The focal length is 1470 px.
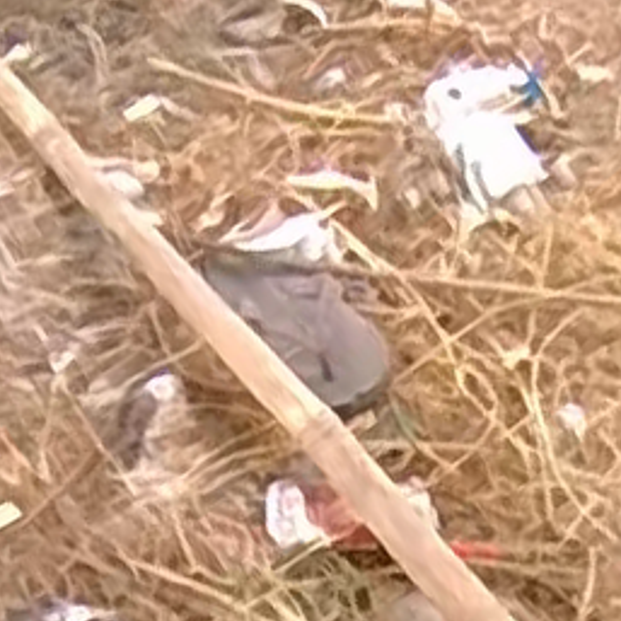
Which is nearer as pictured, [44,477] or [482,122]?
[44,477]

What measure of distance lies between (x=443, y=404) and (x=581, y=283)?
0.661 feet

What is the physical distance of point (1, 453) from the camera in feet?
3.89

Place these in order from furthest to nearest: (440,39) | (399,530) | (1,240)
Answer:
(440,39)
(1,240)
(399,530)

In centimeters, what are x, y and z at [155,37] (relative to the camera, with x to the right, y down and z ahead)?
(-18.2, -32.1, 173.8)

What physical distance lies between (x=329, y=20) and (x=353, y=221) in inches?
17.43

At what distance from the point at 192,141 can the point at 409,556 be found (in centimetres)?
65.1

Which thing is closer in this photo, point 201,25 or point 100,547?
point 100,547

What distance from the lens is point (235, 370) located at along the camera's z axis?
1.23 meters

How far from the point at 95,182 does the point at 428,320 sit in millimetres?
360

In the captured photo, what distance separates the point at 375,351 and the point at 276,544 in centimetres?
21.6

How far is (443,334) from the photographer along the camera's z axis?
1.31 meters

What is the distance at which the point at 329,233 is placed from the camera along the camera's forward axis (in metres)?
1.42

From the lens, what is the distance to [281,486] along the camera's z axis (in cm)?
116.2

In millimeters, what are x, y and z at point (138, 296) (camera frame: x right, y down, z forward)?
(-158, -13, 1354)

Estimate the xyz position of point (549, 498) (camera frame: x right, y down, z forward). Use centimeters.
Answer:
(18.8, 14.8, 114.9)

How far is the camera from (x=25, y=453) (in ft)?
3.92

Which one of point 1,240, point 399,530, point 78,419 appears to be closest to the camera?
point 399,530

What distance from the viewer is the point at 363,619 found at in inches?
41.98

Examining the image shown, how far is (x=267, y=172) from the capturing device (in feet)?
4.93

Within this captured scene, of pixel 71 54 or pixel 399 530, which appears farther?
pixel 71 54

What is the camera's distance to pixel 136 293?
136.1 centimetres

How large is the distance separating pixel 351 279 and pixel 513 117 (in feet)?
1.07
